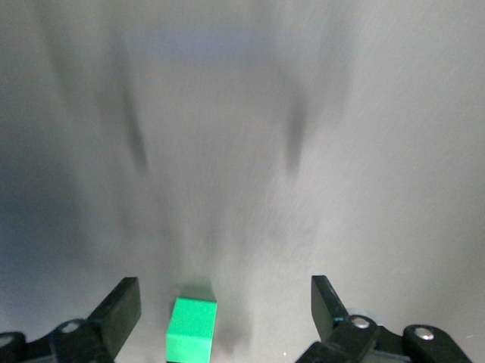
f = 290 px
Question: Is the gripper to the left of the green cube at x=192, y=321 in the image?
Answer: No.

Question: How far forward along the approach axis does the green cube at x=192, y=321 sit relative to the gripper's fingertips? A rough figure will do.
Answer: 7 centimeters.

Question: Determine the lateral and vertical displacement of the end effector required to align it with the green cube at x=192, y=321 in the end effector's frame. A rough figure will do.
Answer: Left by 3 centimeters and down by 6 centimeters.

